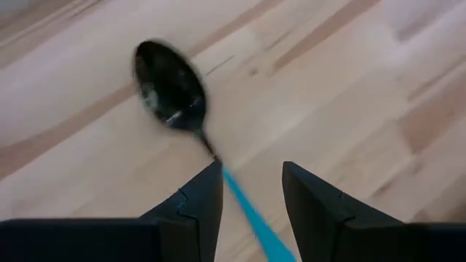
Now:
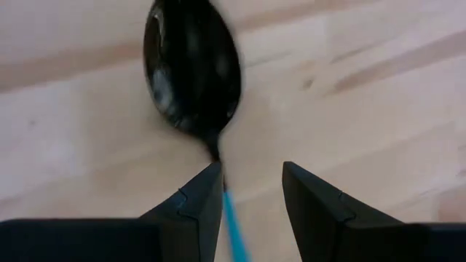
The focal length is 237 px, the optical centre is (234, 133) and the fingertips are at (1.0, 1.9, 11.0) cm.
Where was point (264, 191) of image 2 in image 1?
[253, 156]
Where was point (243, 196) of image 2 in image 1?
[237, 165]
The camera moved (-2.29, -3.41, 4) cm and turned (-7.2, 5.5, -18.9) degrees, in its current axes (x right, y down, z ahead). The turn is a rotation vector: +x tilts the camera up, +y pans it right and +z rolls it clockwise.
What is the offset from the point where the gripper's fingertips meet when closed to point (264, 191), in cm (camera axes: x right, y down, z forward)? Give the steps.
Match in image 1: (253, 156)
Lens distortion: small
Without the rotation = (253, 156) rotated by (7.2, -5.5, 18.9) degrees = (227, 128)
Parallax in y = 128 − 191 = -63 px
Pixels from centre = 128 − 133 = -5 px
Depth = (focal length × move down − pixels from centre × move ahead) / parallax = (237 × (-3.41) − (-5) × 4) / (-63) = (-808.17 − (-20)) / (-63) = -788.17 / (-63) = 12.5 cm
Right of the camera = (x − centre x) × depth / focal length = (264 − 234) × 12.5 / 237 = 1.6 cm
Down from the camera = (y − centre y) × depth / focal length = (191 − 133) × 12.5 / 237 = 3.1 cm
From the fingertips = (right, down, depth) − fingertips = (1.6, 3.1, 12.5) − (1.0, 1.9, 11.0) = (0.6, 1.2, 1.5) cm
Between the fingers? maybe
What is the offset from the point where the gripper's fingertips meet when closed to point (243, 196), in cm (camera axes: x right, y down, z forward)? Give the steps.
Match in image 1: (237, 165)
Lens distortion: small
Without the rotation = (237, 165) rotated by (7.2, -5.5, 18.9) degrees = (209, 131)
Parallax in y = 131 − 196 = -65 px
Pixels from centre = 131 − 133 = -2 px
Depth = (focal length × move down − pixels from centre × move ahead) / parallax = (237 × (-3.41) − (-2) × 4) / (-65) = (-808.17 − (-8)) / (-65) = -800.17 / (-65) = 12.3 cm
Right of the camera = (x − centre x) × depth / focal length = (243 − 234) × 12.3 / 237 = 0.5 cm
Down from the camera = (y − centre y) × depth / focal length = (196 − 133) × 12.3 / 237 = 3.3 cm
From the fingertips = (right, down, depth) − fingertips = (0.5, 3.3, 12.3) − (1.0, 1.9, 11.0) = (-0.5, 1.4, 1.3) cm
Between the fingers? maybe
